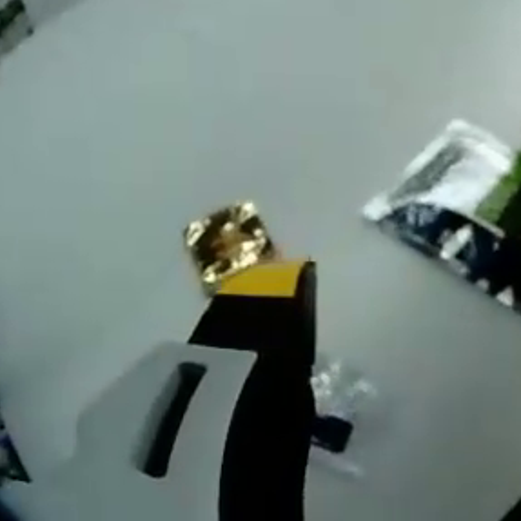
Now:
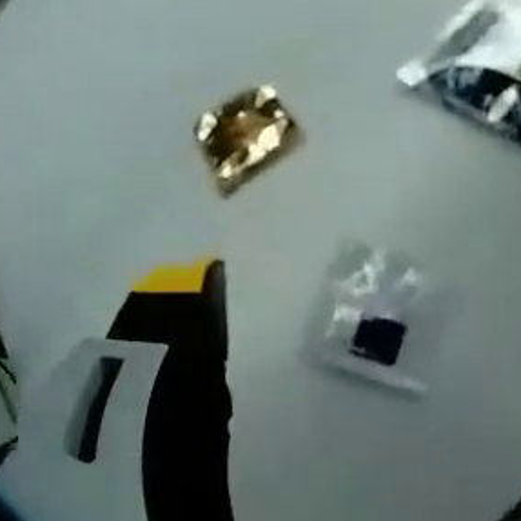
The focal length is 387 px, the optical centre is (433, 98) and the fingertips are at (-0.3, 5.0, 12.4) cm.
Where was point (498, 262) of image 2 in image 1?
[438, 380]
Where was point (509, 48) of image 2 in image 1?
[467, 187]
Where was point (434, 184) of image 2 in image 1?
[388, 310]
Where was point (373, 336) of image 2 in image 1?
[325, 430]
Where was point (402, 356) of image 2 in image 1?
[348, 447]
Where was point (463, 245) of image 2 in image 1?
[409, 365]
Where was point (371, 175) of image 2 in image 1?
[334, 297]
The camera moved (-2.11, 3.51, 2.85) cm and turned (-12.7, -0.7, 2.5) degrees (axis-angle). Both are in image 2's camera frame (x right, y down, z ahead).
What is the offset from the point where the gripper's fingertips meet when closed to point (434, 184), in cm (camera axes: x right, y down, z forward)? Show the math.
In image 1: (388, 310)
Lens distortion: too large to triangulate
Depth by eye: about 20.1 cm
Right of the camera = (x - centre x) * depth / focal length = (434 - 433) * 20.1 / 387 = 0.1 cm
Down from the camera = (y - centre y) * depth / focal length = (184 - 98) * 20.1 / 387 = 4.5 cm
Offset = (right, down, depth) - fingertips = (0.1, 4.5, 20.1) - (-0.3, 5.0, 12.4) = (0.4, -0.5, 7.7) cm
Between the fingers? no
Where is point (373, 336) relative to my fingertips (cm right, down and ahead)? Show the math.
In image 1: (325, 430)
Lens distortion: too large to triangulate
Depth by eye: about 15.3 cm
Right of the camera: about -2.8 cm
Down from the camera: about 11.0 cm
Offset = (right, down, depth) - fingertips = (-2.8, 11.0, 15.3) - (-0.3, 5.0, 12.4) = (-2.5, 6.0, 2.9) cm
Between the fingers? no
